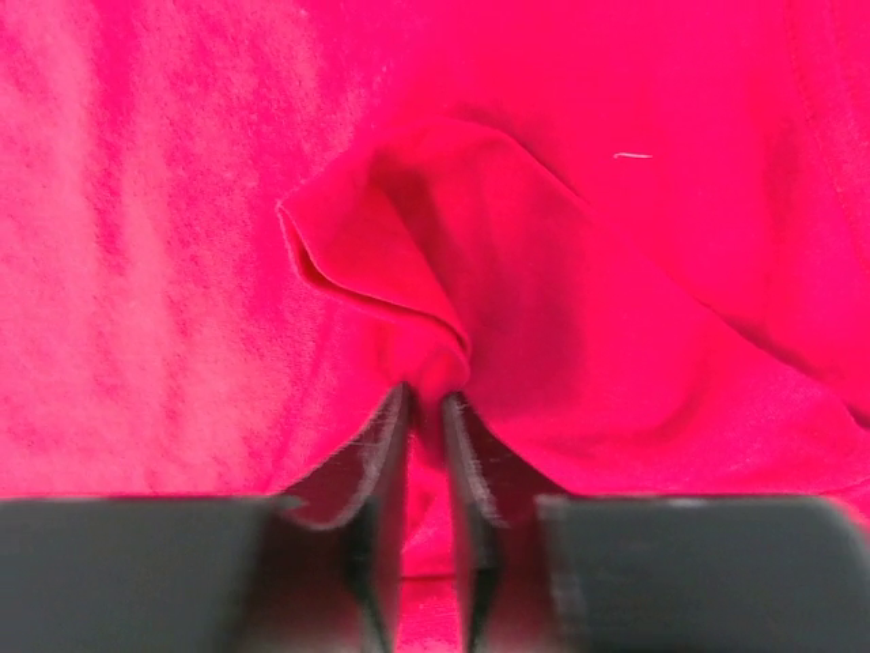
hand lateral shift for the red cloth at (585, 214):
right 39 mm
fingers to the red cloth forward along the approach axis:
22 mm
